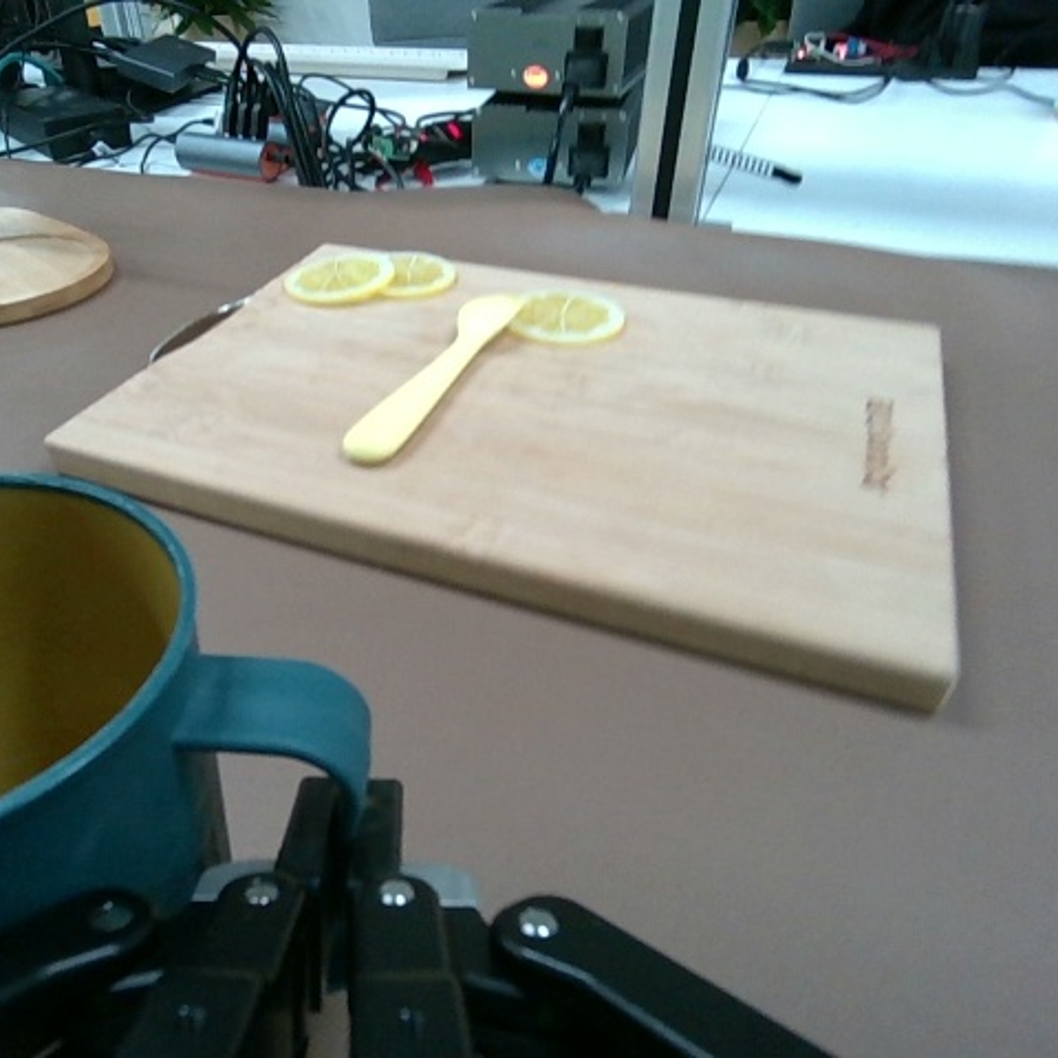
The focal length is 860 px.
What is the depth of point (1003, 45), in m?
0.994
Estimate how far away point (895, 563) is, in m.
0.269
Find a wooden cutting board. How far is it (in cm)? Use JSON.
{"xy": [717, 479], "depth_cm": 30.8}
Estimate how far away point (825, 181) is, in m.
0.668
